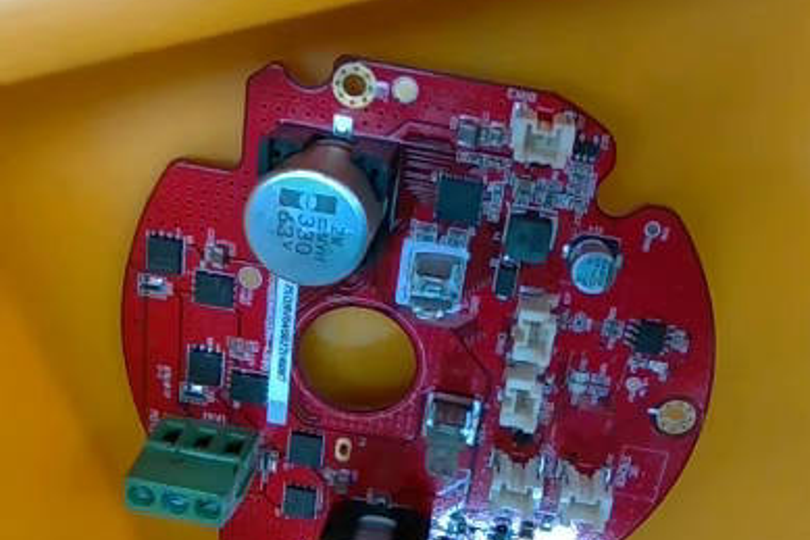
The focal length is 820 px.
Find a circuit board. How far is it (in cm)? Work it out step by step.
Position in the image: (561, 374)
Edges: (126, 284), (711, 382)
Size in pixels = sqrt((711 - 126)^2 + (382 - 284)^2) = 593 px
Physical size ≈ 9.0 cm
Depth = focal length * physical size / size in pixels = 820 * 9.0 / 593 = 12.4 cm
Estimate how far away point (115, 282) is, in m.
0.13
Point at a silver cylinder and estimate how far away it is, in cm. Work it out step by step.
Position in the image: (317, 213)
Edges: (261, 260), (365, 180)
Size in pixels = sqrt((365 - 261)^2 + (260 - 180)^2) = 131 px
Physical size ≈ 1.7 cm
Depth = focal length * physical size / size in pixels = 820 * 1.7 / 131 = 10.6 cm
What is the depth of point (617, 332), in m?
0.12
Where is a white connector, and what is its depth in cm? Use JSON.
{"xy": [529, 138], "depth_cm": 10.6}
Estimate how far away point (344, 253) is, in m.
0.10
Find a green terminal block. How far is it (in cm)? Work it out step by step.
Position in the image: (175, 468)
Edges: (137, 459), (249, 481)
Size in pixels = sqrt((249 - 137)^2 + (481 - 459)^2) = 114 px
Physical size ≈ 1.7 cm
Depth = focal length * physical size / size in pixels = 820 * 1.7 / 114 = 12.2 cm
